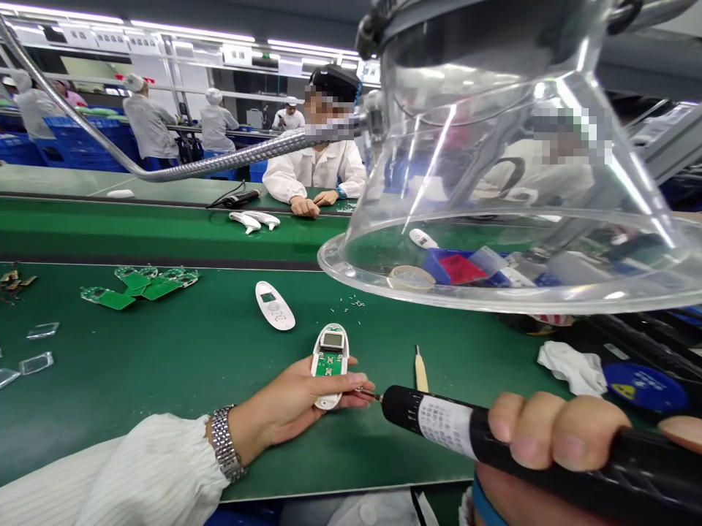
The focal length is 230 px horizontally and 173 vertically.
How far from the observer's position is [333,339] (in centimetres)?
27.4

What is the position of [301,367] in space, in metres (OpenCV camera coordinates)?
(-0.053, 0.148, 0.237)

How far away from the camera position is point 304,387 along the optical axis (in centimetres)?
20.0

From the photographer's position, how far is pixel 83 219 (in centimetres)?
42.1

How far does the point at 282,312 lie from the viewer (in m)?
0.34

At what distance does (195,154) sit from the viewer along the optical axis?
10.383ft

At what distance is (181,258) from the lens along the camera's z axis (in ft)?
1.28

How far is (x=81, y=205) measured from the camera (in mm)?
450

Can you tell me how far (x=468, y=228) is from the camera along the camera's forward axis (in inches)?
34.02

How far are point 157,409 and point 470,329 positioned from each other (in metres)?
0.44

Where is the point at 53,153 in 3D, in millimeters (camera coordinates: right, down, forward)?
(-3365, -1669, 2012)

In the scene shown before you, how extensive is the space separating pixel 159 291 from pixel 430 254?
470 mm

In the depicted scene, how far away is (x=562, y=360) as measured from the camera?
1.207ft

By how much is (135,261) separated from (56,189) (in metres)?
0.62

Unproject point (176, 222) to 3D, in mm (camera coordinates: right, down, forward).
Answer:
(-455, -140, 524)
